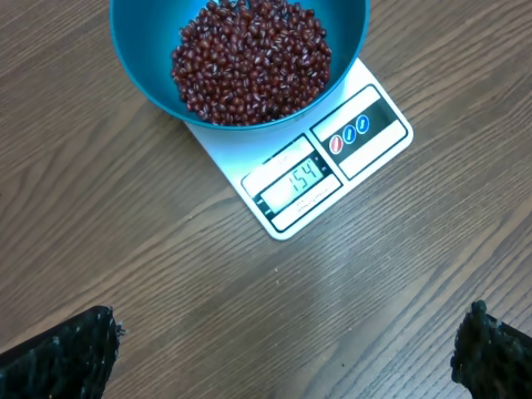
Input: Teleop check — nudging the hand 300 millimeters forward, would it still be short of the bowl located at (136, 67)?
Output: no
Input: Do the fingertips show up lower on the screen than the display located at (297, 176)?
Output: Yes.
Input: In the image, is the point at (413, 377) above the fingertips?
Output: No.
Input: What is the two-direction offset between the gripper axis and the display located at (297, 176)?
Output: The gripper should go 4 millimeters right and 43 millimeters down.
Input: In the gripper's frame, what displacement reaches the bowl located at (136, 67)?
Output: In the gripper frame, the offset from the fingertips to the bowl located at (136, 67) is 103 millimeters left, 47 millimeters up and 181 millimeters forward.
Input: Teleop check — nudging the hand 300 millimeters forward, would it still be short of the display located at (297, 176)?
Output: no
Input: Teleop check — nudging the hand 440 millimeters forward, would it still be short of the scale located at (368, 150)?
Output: no
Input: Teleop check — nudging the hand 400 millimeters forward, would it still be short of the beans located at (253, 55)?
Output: no
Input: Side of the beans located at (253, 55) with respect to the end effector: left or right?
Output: The answer is left.
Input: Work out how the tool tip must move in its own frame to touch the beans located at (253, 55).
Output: The TCP reaches the beans located at (253, 55) after a tool-frame translation of 29 millimeters left, 51 millimeters up and 218 millimeters forward.
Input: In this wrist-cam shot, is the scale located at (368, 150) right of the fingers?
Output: yes
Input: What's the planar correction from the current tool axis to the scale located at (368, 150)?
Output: The in-plane displacement from the gripper axis to the scale located at (368, 150) amounts to 64 millimeters right and 24 millimeters down.
